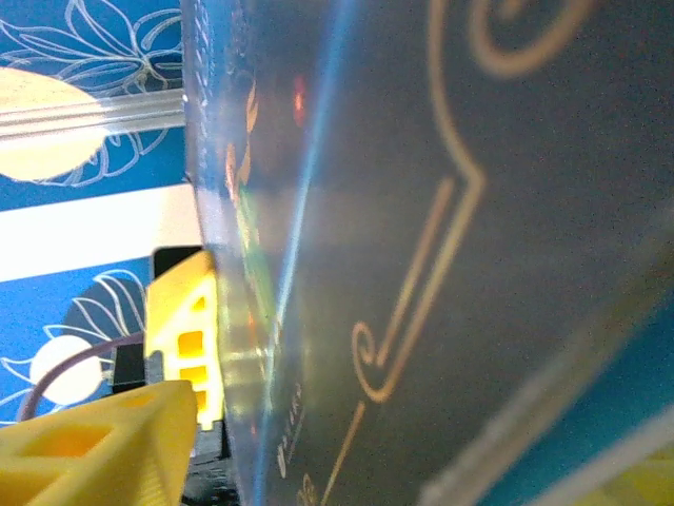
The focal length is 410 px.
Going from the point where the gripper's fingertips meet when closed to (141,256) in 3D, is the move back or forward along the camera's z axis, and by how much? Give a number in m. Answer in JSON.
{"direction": "forward", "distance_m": 0.565}

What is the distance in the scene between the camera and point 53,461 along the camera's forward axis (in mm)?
60

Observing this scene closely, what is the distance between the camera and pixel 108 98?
0.64 m

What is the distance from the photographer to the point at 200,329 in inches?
5.58

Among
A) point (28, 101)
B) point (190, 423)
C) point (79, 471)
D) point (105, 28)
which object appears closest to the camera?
point (79, 471)

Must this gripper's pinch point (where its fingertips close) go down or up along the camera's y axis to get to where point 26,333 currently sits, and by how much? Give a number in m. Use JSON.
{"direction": "down", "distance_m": 0.090}

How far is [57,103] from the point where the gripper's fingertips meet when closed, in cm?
72.9

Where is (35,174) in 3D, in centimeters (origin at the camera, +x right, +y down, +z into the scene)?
(-46.4, -12.0, 63.6)

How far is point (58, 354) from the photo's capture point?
2.048 ft

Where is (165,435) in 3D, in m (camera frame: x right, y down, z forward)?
(-0.032, 0.036, 0.079)

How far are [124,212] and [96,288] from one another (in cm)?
12.7

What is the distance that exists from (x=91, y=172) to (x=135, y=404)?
690 mm

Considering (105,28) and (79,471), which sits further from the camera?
(105,28)

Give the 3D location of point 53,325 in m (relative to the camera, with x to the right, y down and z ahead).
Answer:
(-0.429, 0.113, 0.626)

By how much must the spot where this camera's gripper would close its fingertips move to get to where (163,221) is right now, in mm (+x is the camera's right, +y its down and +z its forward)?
(-278, -82, 576)

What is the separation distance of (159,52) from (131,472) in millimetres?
610

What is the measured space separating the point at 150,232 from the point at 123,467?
0.66 metres

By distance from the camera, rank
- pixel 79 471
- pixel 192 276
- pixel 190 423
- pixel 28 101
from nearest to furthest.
pixel 79 471, pixel 190 423, pixel 192 276, pixel 28 101

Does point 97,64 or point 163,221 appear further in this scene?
point 163,221

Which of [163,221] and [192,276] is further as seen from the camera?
[163,221]

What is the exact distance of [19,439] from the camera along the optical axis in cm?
6.5

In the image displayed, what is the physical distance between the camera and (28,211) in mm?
630

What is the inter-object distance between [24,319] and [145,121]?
0.36 meters

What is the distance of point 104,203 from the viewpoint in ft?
2.15

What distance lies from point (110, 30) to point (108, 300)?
0.39 metres

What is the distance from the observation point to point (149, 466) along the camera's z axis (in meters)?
0.07

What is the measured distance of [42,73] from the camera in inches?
21.67
